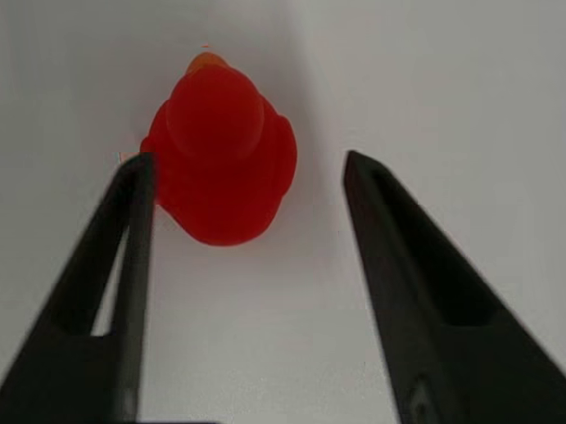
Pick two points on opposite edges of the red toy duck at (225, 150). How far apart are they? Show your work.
Actual size ≈ 4.3 cm
Opposite edges: (176, 222), (263, 96)
Size in pixels = √((263 - 176)² + (222 - 96)²) = 153 px
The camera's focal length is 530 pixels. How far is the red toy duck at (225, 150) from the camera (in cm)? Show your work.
Depth = focal length · actual size / size in pixels = 530 · 4.3 / 153 = 14.9 cm
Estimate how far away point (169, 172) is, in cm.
14.9
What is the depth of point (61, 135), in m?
0.180
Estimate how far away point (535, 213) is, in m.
0.182
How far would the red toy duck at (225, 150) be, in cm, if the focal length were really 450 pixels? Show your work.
Depth = focal length · actual size / size in pixels = 450 · 4.3 / 153 = 12.6 cm
